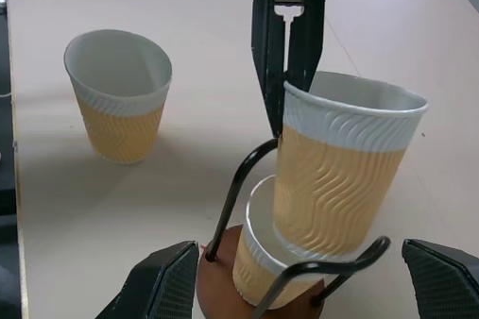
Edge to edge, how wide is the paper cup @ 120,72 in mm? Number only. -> 71
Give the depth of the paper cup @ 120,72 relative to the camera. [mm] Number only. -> 303
